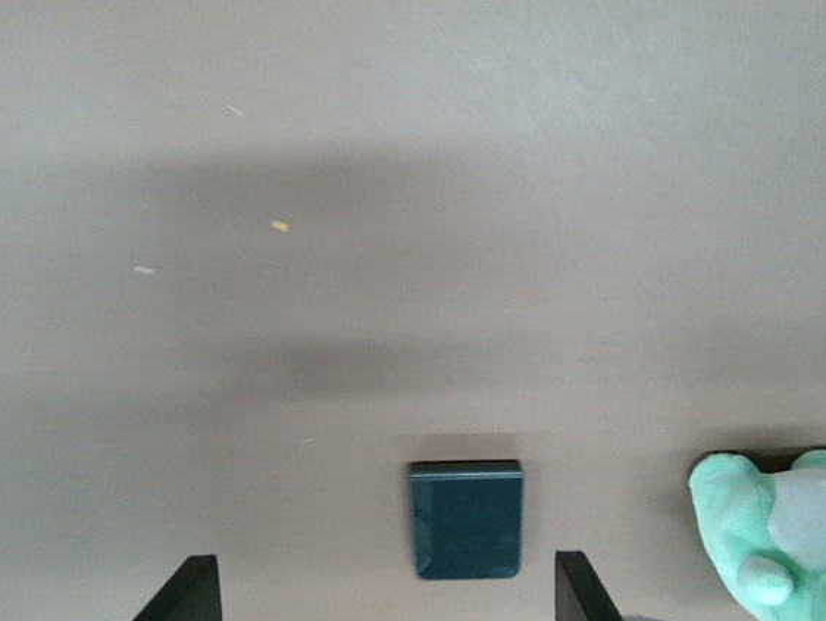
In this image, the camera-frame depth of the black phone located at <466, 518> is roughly 14.3 inches.
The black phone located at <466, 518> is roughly 2.8 inches across.
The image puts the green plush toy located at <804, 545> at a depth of 10.7 inches.
